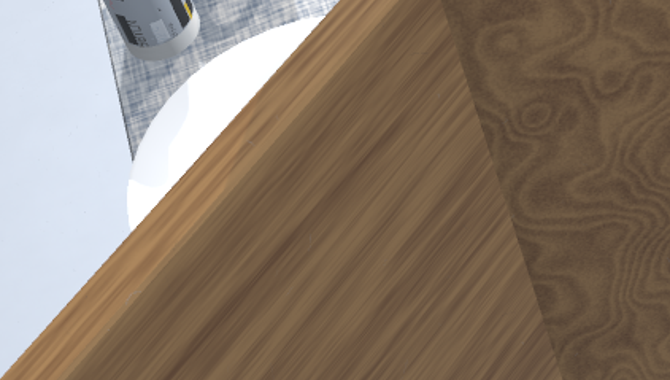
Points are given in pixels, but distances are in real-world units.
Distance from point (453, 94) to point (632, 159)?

Approx. 0.07 meters

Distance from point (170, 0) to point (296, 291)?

Approx. 0.90 meters

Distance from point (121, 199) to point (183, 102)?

Approx. 1.21 meters

